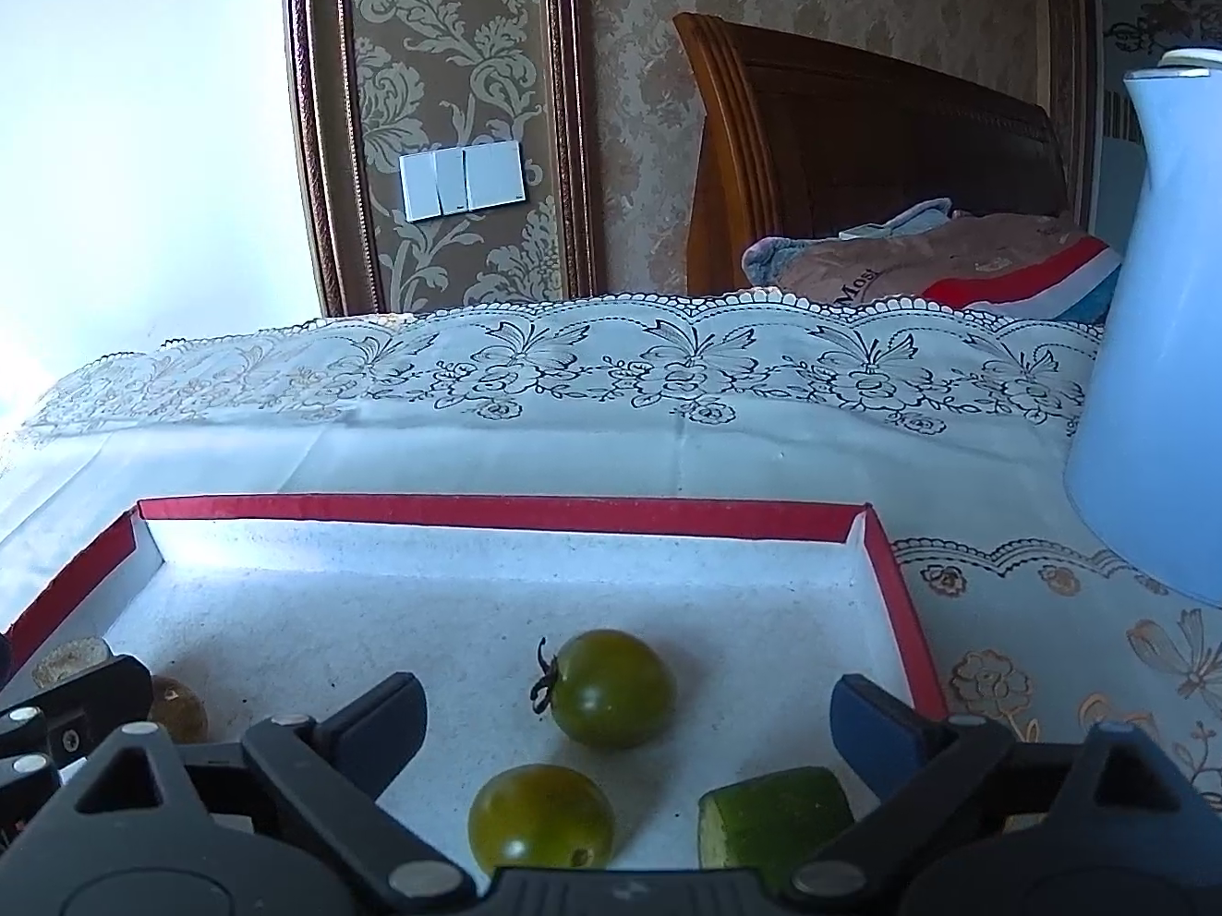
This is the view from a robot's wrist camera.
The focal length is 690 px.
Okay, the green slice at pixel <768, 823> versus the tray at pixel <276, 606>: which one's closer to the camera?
the green slice

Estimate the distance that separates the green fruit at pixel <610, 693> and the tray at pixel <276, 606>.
15 cm

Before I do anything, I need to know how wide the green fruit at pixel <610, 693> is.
4 cm

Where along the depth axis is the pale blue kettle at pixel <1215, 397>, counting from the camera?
20 cm

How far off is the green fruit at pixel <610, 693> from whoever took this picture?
17 cm

